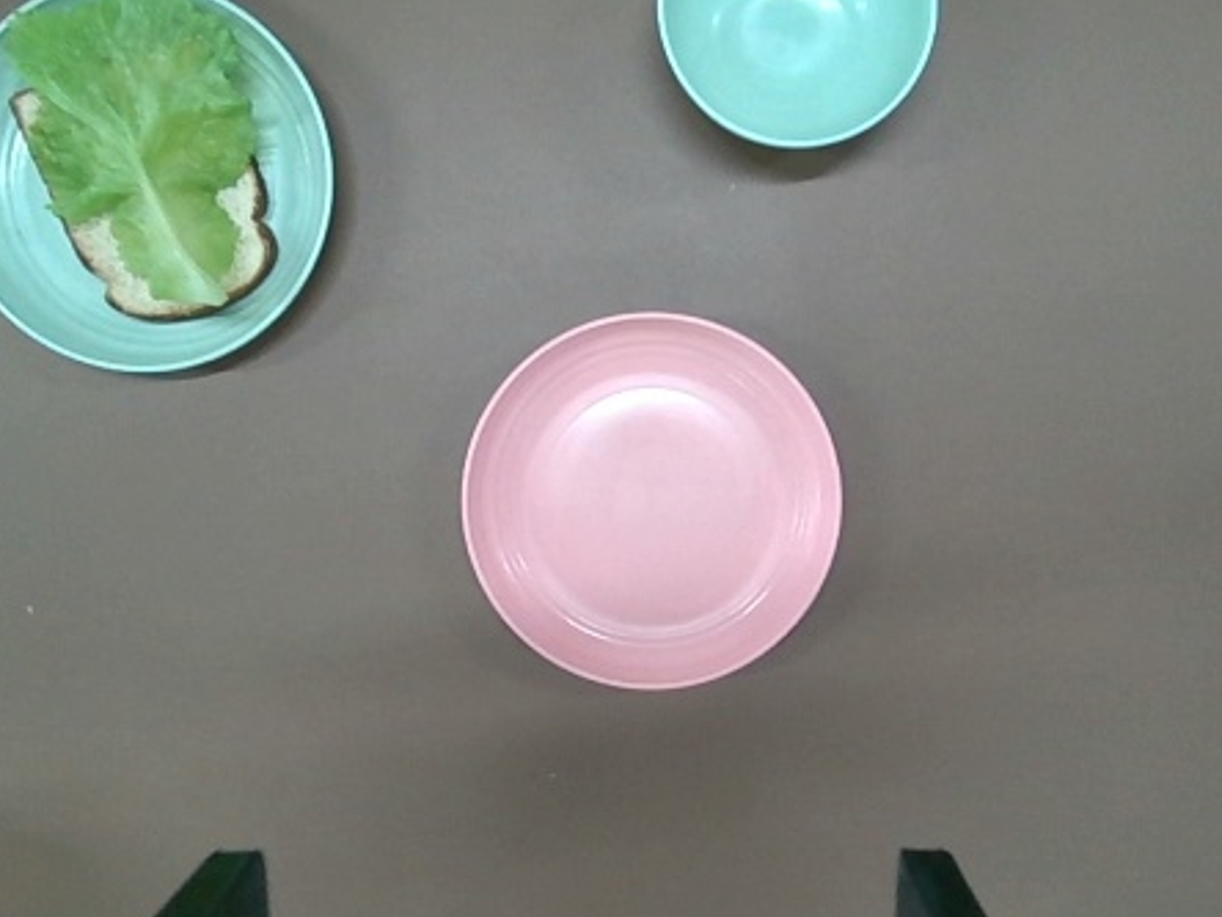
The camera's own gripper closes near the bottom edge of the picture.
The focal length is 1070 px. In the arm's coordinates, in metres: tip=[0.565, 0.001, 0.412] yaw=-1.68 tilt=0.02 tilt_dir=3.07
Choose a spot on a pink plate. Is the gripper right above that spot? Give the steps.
Pink plate: pixel (653, 472)
Spot straight below the gripper: (633, 502)
Offset right in the image ≈ 0.010 m
Offset up in the image ≈ 0.015 m
Image right, in the arm's axes = (cos(yaw), sin(yaw)) = (cos(-1.68), sin(-1.68)) = (-0.109, -0.994)
Image up, in the arm's axes = (-sin(yaw), cos(yaw)) = (0.994, -0.109)
Move = offset right · image right + offset up · image up = 0.010 · (-0.109, -0.994) + 0.015 · (0.994, -0.109) = (0.014, -0.012) m
New position = tip + move = (0.565, 0.001) + (0.014, -0.012) = (0.579, -0.011) m
Length of the move = √(0.014² + (-0.012)²) = 0.018 m
Lined up (within 0.02 m)? 0.018 < 0.02, so yes
